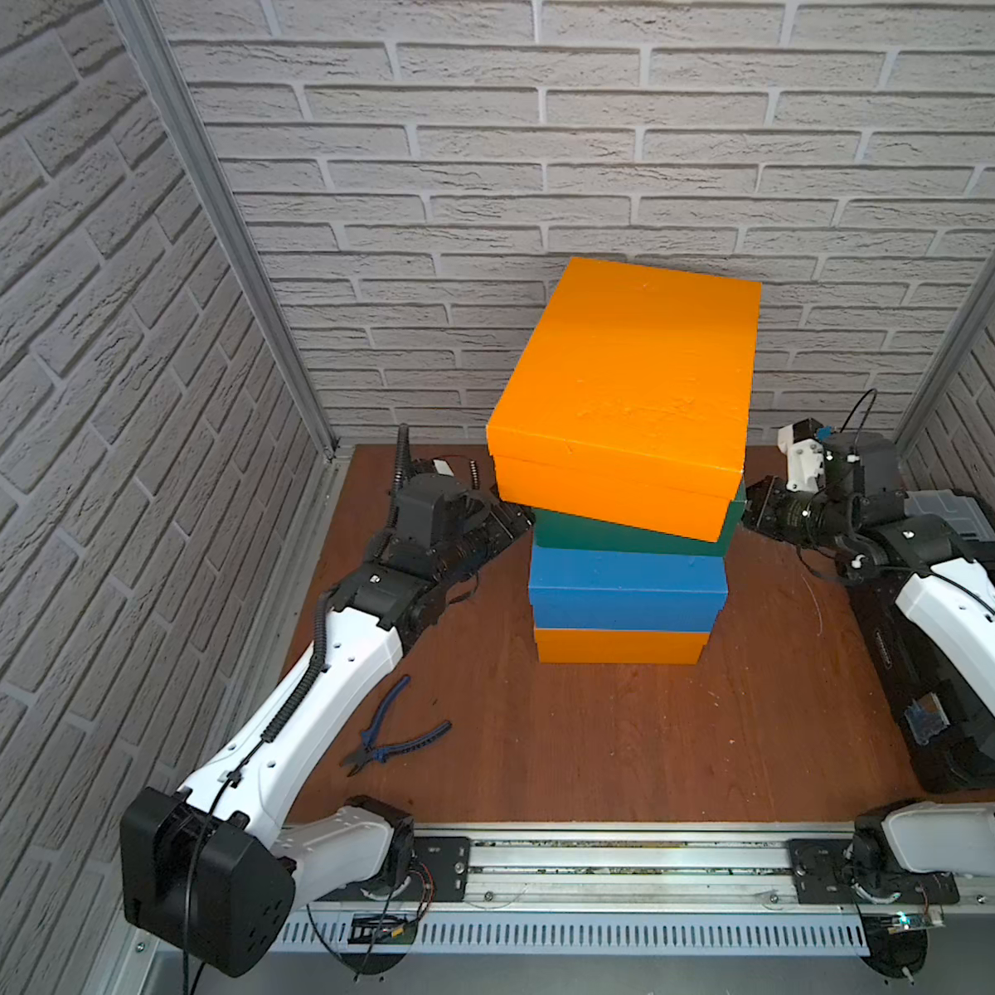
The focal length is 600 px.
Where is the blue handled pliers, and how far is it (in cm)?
(355, 763), 83.1 cm
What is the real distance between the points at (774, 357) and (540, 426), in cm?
70.0
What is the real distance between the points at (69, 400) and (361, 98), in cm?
51.8
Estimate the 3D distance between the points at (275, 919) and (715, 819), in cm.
55.8
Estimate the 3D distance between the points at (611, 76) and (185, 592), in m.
0.892
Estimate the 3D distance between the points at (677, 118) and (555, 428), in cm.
52.3
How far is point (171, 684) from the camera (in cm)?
80.5
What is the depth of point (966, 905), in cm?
73.8
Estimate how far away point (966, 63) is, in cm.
76.1
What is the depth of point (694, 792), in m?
0.823
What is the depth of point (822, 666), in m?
0.933
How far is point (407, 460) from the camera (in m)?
0.664
